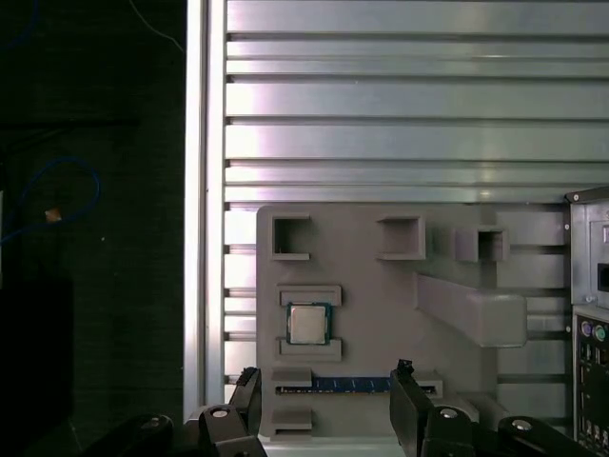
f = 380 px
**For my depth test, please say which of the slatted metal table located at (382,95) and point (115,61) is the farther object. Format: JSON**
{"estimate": "point (115,61)"}

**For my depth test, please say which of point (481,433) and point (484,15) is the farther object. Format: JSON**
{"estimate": "point (484,15)"}

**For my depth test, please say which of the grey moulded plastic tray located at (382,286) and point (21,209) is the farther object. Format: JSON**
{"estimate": "point (21,209)"}

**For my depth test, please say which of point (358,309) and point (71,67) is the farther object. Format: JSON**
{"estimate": "point (71,67)"}

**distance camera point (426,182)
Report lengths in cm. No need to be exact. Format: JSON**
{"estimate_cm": 35}

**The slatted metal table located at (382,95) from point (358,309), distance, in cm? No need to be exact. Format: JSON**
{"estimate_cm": 20}

